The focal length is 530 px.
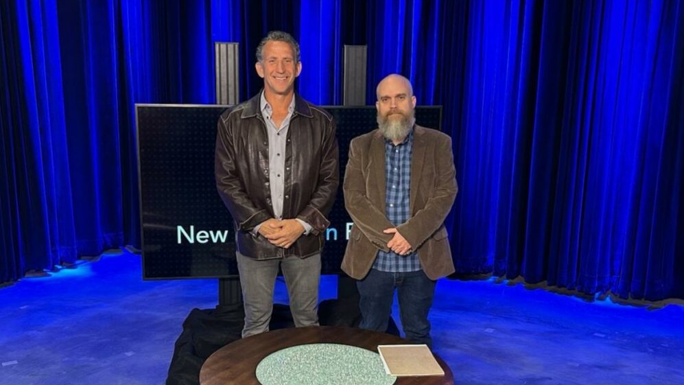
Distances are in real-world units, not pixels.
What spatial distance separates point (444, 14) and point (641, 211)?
74.4 inches

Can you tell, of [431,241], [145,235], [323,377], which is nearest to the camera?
[323,377]

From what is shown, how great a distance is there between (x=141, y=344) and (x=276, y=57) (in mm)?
1695

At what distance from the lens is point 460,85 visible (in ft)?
12.7

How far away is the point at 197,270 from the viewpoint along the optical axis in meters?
2.89

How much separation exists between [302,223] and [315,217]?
0.21ft

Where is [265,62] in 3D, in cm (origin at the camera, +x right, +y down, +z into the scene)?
(-32, -53, 219)

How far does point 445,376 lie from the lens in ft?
5.10

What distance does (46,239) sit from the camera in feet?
12.7

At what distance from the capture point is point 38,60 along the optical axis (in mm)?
3765

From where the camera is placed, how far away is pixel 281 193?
2249 millimetres

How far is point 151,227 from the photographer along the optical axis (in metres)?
2.80

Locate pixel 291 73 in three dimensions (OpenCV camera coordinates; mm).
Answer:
(-210, -490, 2195)

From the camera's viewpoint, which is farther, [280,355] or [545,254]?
[545,254]

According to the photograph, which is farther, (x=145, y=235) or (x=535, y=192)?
(x=535, y=192)

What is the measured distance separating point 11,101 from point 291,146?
2.50m

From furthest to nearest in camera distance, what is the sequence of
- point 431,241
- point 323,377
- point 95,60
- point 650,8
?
point 95,60
point 650,8
point 431,241
point 323,377

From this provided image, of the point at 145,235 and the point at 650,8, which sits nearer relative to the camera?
the point at 145,235

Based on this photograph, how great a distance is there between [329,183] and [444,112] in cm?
191

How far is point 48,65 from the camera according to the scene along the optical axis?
3896 millimetres

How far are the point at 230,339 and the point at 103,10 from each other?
2902mm

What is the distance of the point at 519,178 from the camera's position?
3.72m

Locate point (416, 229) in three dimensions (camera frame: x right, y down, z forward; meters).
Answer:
(0.29, 0.15, 2.09)
